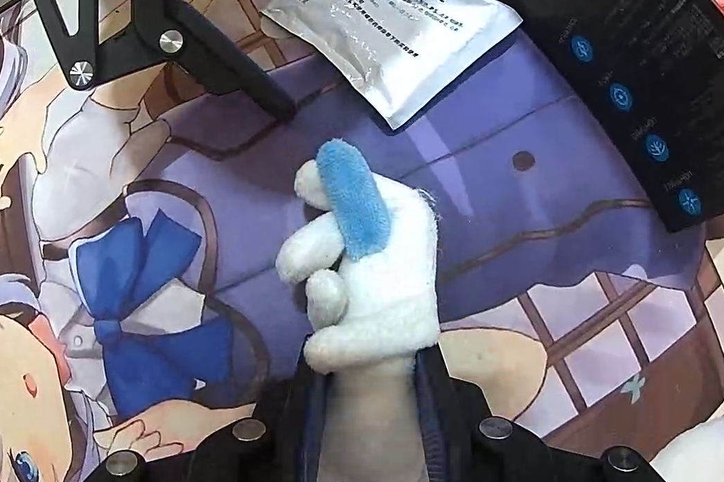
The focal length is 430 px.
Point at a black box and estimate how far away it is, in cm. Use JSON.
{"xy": [625, 43], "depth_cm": 9.8}
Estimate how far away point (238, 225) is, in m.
0.124
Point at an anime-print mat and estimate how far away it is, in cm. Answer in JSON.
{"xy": [488, 154], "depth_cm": 12.4}
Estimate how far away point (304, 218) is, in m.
0.124
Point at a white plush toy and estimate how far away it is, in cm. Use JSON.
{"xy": [368, 280], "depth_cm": 10.2}
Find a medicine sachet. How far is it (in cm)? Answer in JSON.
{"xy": [397, 14], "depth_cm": 13.5}
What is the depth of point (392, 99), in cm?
12.6
